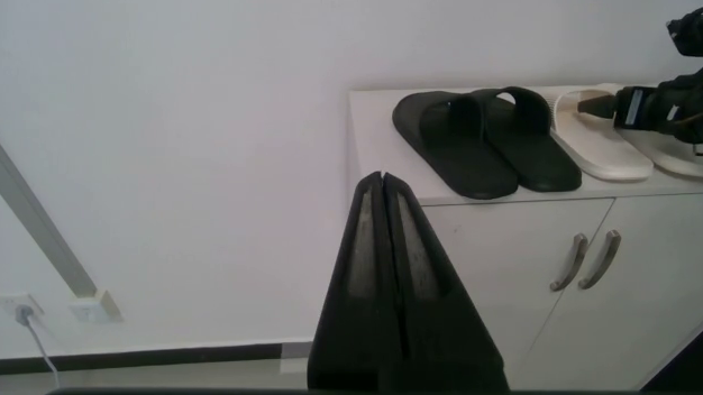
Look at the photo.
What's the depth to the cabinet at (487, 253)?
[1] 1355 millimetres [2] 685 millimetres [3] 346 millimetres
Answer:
3
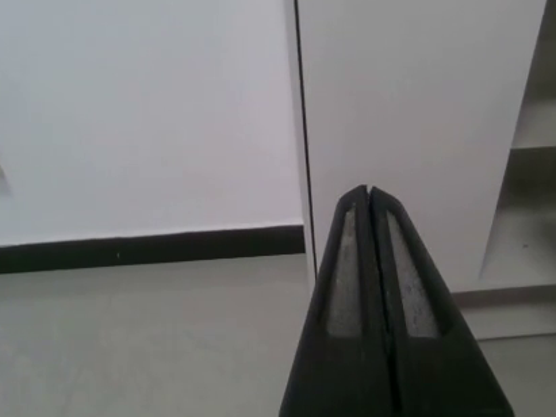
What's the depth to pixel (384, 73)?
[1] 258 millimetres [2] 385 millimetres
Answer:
2
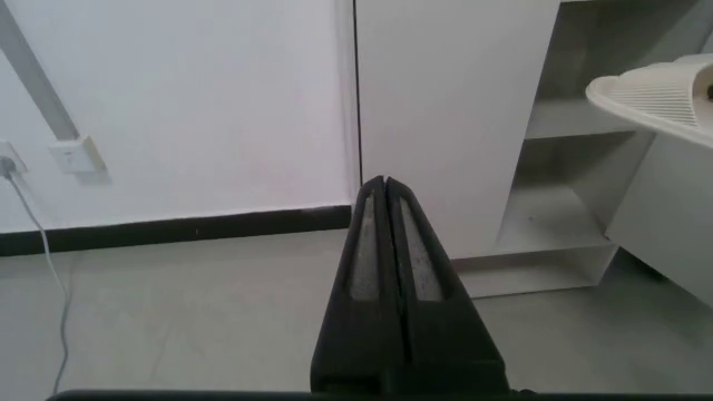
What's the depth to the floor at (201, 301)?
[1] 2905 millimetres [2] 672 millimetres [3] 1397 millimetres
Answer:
2
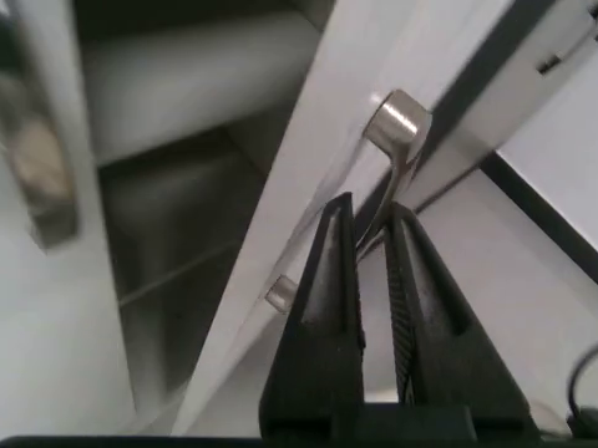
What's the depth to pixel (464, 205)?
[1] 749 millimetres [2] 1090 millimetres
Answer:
2
